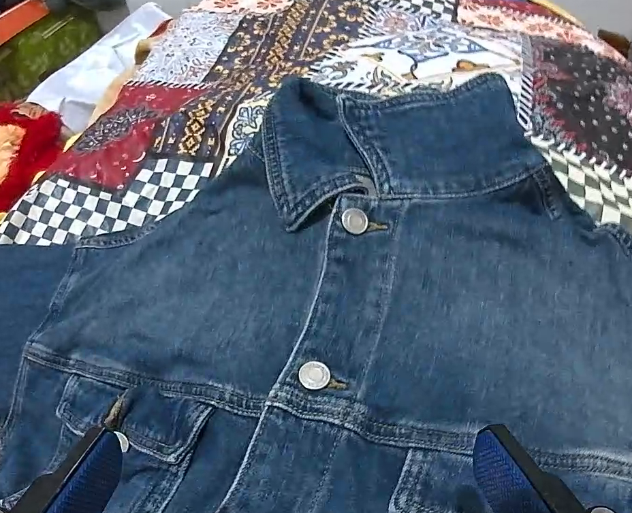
* **deeper object, the surface at x=579, y=109 vs the patchwork quilt @ x=223, y=50:** The patchwork quilt @ x=223, y=50
* **farther object (the surface at x=489, y=420 | the surface at x=199, y=175):** The surface at x=199, y=175
* **proximity winner the surface at x=188, y=127 vs the surface at x=555, y=167:** The surface at x=555, y=167
* **depth order the surface at x=224, y=507 vs the surface at x=343, y=125 - farther:** The surface at x=343, y=125
* **the patchwork quilt @ x=223, y=50 to the surface at x=579, y=109 straight line:** 17.7 inches
* **line length the surface at x=555, y=167 to the surface at x=199, y=175:** 11.9 inches
